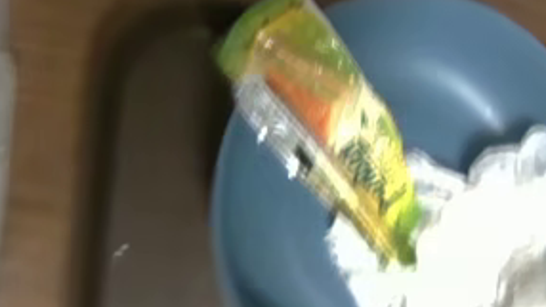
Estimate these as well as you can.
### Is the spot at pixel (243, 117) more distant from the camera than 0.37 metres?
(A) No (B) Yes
(A) No

